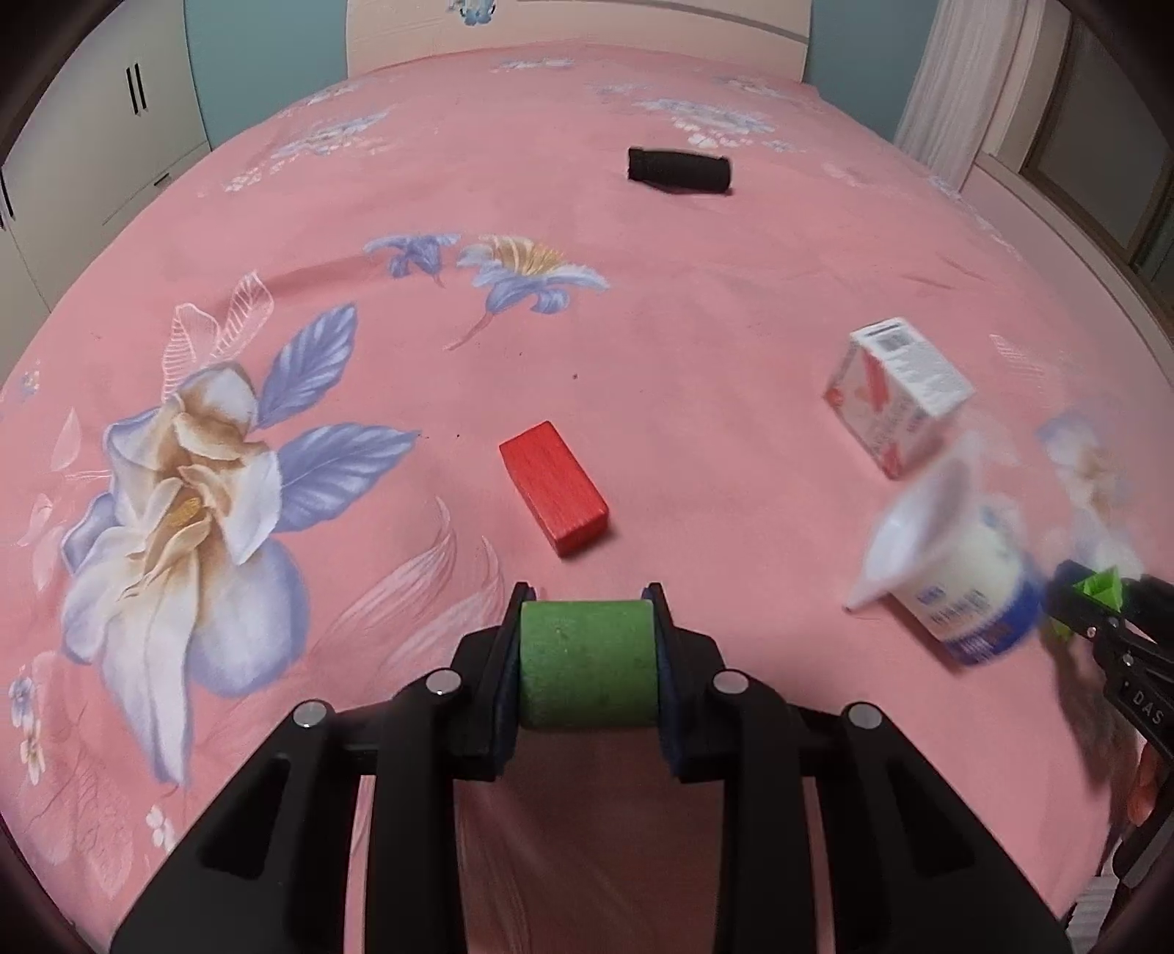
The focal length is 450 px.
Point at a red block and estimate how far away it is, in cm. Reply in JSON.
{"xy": [555, 486], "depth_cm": 14.1}
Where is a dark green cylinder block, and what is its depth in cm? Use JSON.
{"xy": [587, 664], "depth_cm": 8.9}
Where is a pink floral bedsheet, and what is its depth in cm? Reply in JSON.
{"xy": [698, 330], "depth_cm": 20.1}
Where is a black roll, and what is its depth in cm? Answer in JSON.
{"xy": [678, 172], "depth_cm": 28.8}
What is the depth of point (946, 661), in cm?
12.7
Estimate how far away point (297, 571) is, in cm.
12.9
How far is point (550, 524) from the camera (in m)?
0.136
